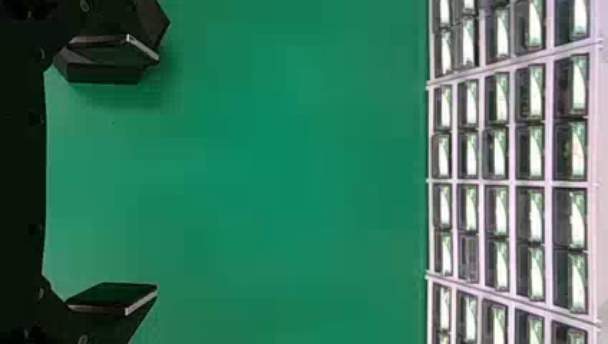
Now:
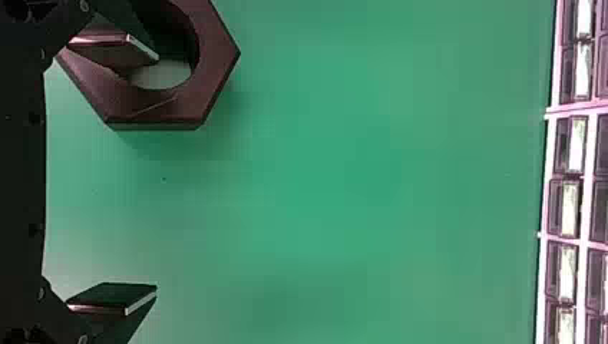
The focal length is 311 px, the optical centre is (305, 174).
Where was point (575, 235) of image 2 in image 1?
[449, 176]
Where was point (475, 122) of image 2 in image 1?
[369, 90]
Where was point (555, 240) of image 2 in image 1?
[437, 182]
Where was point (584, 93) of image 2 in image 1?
[448, 68]
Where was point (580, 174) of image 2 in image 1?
[449, 129]
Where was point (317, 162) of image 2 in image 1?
[241, 117]
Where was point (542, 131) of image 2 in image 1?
[425, 99]
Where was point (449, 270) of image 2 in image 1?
[356, 206]
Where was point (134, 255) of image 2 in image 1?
[91, 187]
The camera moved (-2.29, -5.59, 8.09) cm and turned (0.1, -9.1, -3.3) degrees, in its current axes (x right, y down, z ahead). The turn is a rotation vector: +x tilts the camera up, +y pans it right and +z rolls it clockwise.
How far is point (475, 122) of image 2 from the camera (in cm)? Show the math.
Match in image 1: (369, 90)
Lens distortion: small
Without the rotation = (369, 90) rotated by (-0.1, 9.1, 3.3) degrees = (428, 92)
Shift in x = 428 - 475 = -47 px
Pixels from centre = 428 - 305 = 123 px
Depth = (focal length * move right - pixels from centre * move ahead) / shift = (311 * (-2.29) - 123 * 8.09) / (-47) = (-712.19 - 995.07) / (-47) = -1707.26 / (-47) = 36.3 cm
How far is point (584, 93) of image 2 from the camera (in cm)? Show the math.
Match in image 1: (448, 68)
Lens distortion: small
Without the rotation = (448, 68) rotated by (-0.1, 9.1, 3.3) degrees = (520, 69)
Shift in x = 520 - 584 = -64 px
Pixels from centre = 520 - 305 = 215 px
Depth = (focal length * move right - pixels from centre * move ahead) / shift = (311 * (-2.29) - 215 * 8.09) / (-64) = (-712.19 - 1739.35) / (-64) = -2451.54 / (-64) = 38.3 cm
